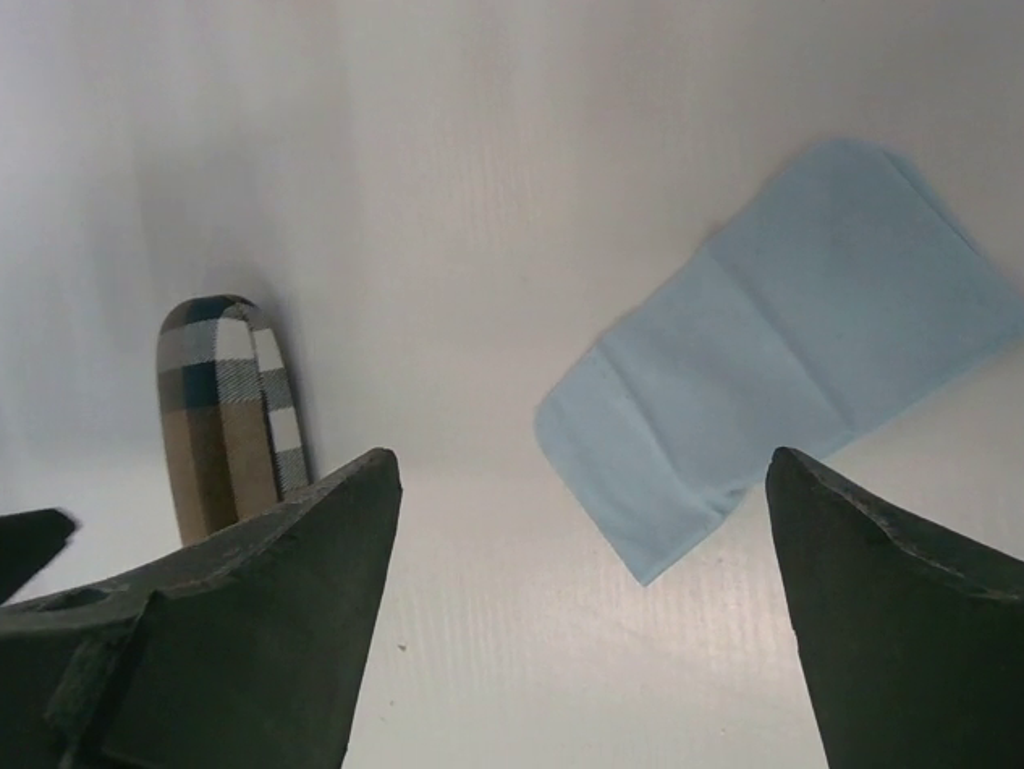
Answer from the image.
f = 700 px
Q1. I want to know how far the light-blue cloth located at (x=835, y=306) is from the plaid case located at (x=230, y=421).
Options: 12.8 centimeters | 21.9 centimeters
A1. 21.9 centimeters

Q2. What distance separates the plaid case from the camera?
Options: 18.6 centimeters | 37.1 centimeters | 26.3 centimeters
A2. 26.3 centimeters

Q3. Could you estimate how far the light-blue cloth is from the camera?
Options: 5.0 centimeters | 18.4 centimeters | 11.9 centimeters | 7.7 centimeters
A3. 18.4 centimeters

